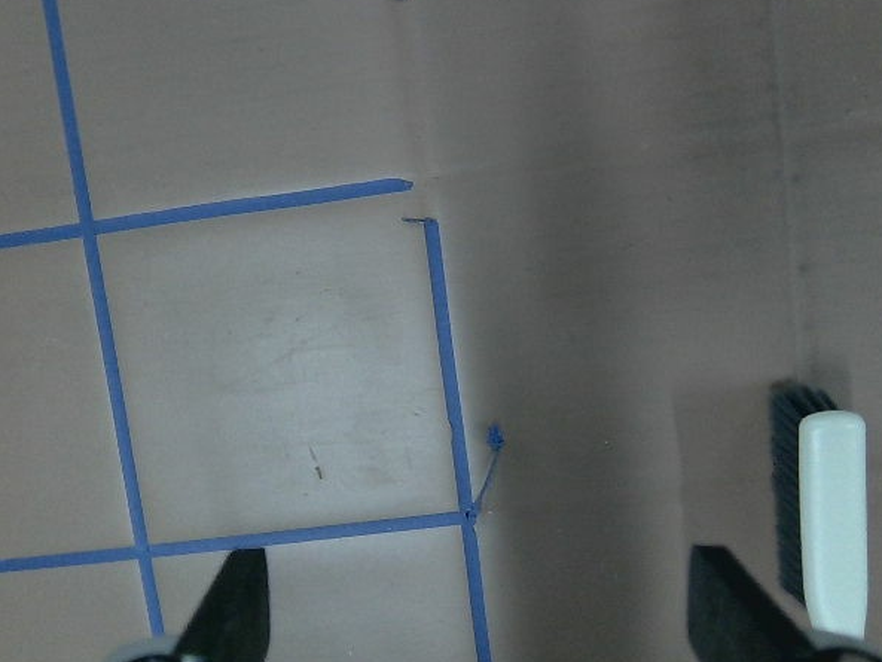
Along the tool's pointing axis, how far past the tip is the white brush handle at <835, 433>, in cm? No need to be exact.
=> 26 cm
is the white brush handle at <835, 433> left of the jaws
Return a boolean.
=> false
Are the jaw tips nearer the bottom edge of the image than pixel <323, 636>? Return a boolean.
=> false
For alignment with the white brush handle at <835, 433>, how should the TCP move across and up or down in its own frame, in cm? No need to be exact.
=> right by 23 cm, down by 4 cm
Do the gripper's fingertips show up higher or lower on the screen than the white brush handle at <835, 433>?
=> lower
